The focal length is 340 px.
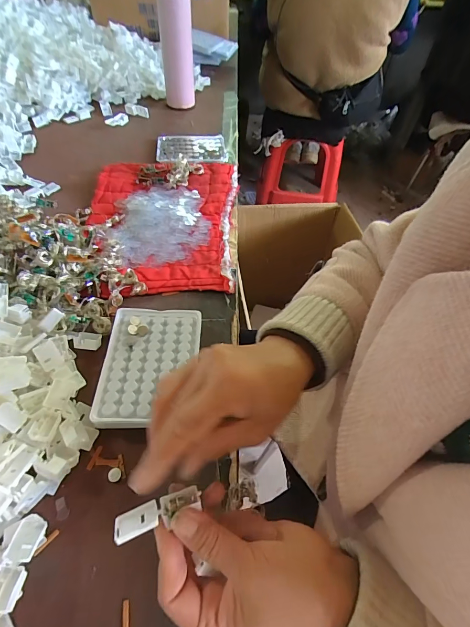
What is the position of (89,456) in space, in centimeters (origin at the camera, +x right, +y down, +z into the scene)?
(-13.4, 13.1, 31.1)

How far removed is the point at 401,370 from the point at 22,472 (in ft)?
0.960

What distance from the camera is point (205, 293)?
1.433ft

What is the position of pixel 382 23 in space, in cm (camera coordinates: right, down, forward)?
(47.5, -93.7, 109.2)

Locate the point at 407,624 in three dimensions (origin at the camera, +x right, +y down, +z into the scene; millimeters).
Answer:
(107, 192, 209)

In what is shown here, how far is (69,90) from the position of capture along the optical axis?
74.4 cm

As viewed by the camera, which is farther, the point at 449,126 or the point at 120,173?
the point at 449,126

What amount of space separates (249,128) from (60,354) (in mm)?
2362

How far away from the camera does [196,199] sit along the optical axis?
0.548 metres

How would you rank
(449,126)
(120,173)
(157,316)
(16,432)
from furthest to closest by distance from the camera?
(449,126)
(120,173)
(157,316)
(16,432)

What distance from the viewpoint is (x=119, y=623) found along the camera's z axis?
0.797ft

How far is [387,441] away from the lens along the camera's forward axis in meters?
0.209

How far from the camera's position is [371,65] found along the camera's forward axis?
1.184m

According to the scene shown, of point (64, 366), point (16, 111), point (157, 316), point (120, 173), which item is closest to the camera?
point (64, 366)

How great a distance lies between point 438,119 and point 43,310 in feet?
5.897

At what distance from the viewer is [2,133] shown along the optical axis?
618 millimetres

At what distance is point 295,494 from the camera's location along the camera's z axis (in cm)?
47.5

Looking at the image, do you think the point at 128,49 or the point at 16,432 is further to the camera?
the point at 128,49

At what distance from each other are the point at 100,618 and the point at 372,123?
2.579 m

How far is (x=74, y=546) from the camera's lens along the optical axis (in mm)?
271

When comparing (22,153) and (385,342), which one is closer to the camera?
(385,342)

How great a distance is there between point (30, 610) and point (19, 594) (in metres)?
0.020

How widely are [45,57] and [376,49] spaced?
3.441ft
